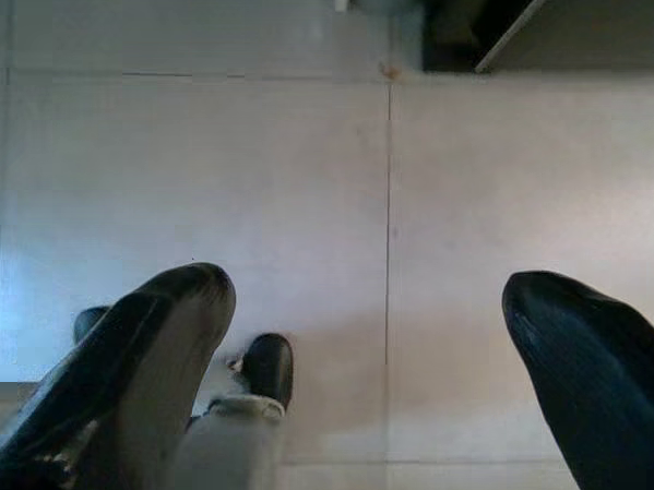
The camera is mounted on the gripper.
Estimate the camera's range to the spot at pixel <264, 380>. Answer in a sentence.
The depth is 597 millimetres.
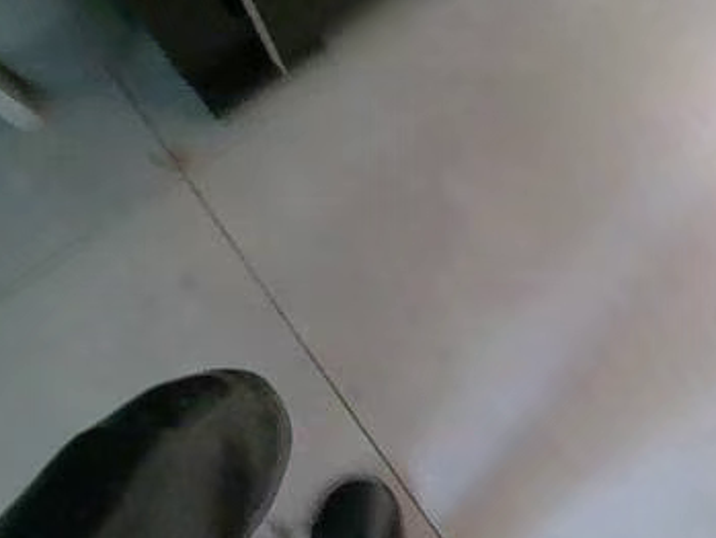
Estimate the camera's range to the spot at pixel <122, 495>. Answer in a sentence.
The depth is 70 millimetres.
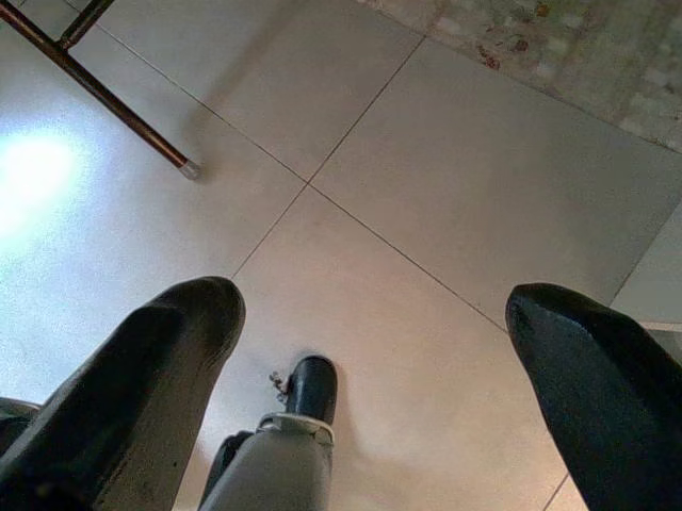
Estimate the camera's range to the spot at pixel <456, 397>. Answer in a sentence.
The depth is 645 millimetres.
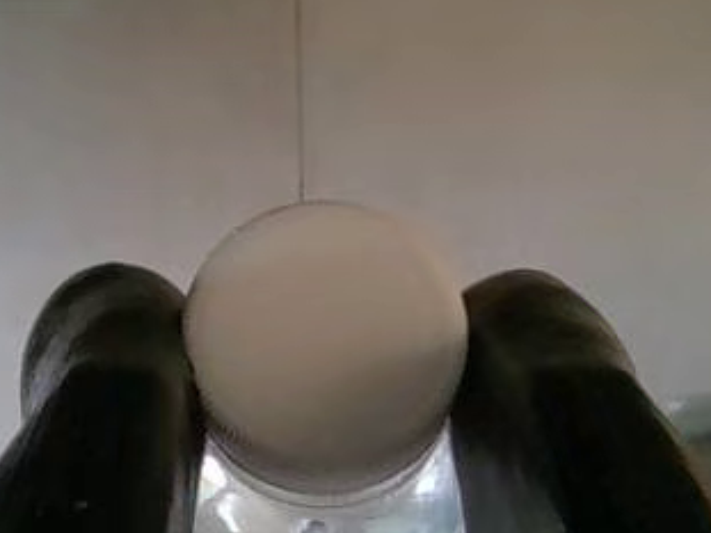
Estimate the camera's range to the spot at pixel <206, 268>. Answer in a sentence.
The depth is 90 millimetres.
